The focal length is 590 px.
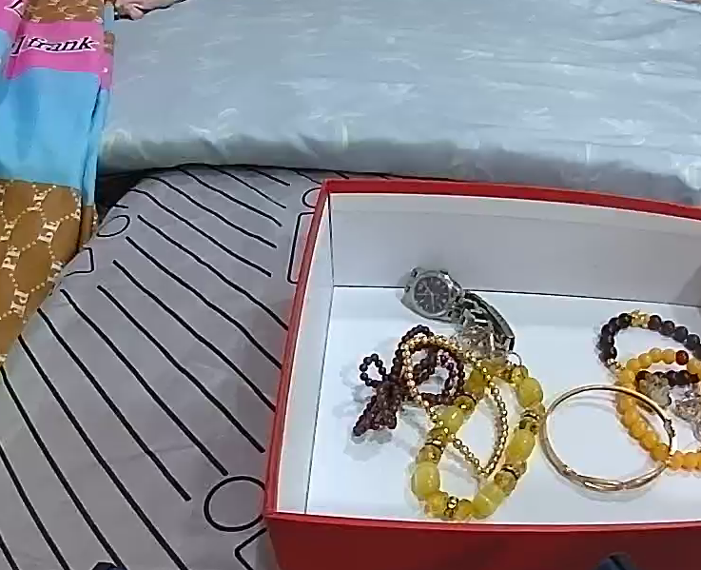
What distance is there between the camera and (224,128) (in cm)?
40.9

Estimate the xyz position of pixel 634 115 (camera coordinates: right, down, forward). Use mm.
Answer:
(244, -158, 457)

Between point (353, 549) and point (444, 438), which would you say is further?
point (444, 438)

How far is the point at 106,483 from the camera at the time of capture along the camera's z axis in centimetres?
21.6

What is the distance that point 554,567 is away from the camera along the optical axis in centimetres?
14.8

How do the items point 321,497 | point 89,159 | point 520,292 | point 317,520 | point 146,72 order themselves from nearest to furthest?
point 317,520
point 321,497
point 520,292
point 89,159
point 146,72

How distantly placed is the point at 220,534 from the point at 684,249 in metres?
0.27

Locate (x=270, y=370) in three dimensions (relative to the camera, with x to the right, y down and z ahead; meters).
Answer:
(-0.037, 0.039, 0.267)

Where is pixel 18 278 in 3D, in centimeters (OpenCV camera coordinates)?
(-23.2, -1.4, 36.6)

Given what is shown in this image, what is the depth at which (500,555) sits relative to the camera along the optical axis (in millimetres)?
143

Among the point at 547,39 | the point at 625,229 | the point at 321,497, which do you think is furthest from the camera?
the point at 547,39

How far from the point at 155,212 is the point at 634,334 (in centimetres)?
31.0

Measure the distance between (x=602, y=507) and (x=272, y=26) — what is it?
0.62 meters

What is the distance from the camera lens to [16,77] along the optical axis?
1.448ft

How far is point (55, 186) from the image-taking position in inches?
15.41

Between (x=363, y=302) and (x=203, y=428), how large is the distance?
110 mm

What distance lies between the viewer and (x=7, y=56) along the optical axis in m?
0.43

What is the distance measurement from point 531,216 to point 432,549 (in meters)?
0.19

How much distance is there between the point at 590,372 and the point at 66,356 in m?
0.26

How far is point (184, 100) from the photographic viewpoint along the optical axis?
455 millimetres

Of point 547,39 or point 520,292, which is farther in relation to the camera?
point 547,39

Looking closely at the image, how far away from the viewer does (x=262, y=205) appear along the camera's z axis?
15.20 inches

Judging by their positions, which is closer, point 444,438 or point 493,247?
point 444,438
